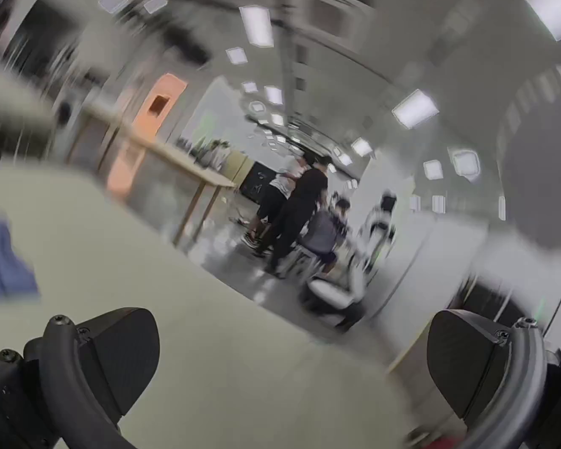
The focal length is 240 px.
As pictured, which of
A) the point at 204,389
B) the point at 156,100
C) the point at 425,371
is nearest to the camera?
the point at 204,389

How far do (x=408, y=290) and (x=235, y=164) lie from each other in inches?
254.31

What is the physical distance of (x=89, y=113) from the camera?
1822 millimetres

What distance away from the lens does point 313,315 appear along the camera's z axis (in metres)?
2.45

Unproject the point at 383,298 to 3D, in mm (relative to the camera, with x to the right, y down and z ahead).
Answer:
(1518, 1139, 3311)

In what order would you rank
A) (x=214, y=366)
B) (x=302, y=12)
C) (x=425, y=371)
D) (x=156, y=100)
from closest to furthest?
(x=214, y=366), (x=425, y=371), (x=302, y=12), (x=156, y=100)

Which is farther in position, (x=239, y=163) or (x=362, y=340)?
(x=239, y=163)

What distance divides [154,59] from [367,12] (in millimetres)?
6962

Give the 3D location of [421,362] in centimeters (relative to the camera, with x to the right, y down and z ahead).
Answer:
(62.1, 65.0, 86.2)

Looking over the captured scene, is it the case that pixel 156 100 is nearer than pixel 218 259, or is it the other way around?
pixel 218 259

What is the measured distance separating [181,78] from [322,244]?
6.73 m

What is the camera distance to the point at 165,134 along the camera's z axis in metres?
6.31

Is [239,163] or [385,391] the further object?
[239,163]

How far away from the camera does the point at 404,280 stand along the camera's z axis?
3.09m

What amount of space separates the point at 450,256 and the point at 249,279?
2.42 m

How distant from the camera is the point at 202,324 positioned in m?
0.73

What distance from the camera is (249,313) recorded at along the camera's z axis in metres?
1.00

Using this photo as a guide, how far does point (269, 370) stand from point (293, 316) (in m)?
1.69

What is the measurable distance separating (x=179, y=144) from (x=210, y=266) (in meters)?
5.43

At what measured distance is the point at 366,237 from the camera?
245.5 centimetres

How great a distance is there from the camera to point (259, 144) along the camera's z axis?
7571 mm

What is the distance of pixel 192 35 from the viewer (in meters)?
4.82

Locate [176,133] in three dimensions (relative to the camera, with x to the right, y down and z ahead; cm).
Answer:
(-307.8, -256.6, 627.4)
